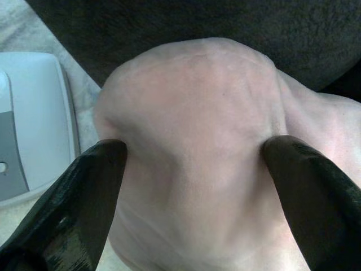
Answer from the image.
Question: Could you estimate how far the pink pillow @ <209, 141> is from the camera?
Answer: The camera is 8.4 cm from the pink pillow @ <209, 141>.

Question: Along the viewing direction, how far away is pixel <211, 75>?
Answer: It's 8.2 cm away.

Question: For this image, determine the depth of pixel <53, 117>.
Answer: It's about 33.0 cm away.

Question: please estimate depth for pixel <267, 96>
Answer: Close to 9.4 cm.

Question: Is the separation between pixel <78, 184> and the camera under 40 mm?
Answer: no

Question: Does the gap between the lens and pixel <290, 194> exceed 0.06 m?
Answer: yes

